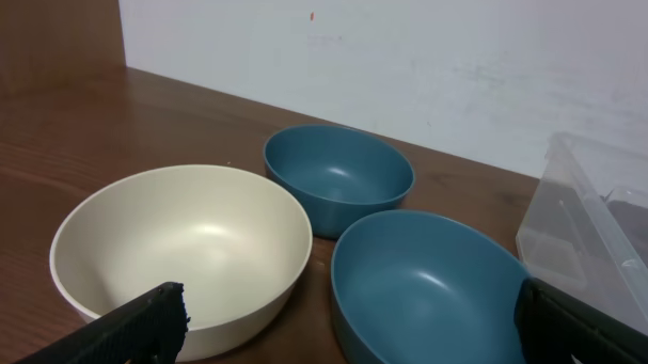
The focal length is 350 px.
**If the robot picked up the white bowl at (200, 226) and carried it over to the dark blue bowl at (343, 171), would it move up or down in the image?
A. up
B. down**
A.

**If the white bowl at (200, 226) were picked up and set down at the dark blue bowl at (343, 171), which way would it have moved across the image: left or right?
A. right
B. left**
A.

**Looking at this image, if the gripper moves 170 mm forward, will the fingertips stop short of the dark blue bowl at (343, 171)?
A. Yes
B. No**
A.

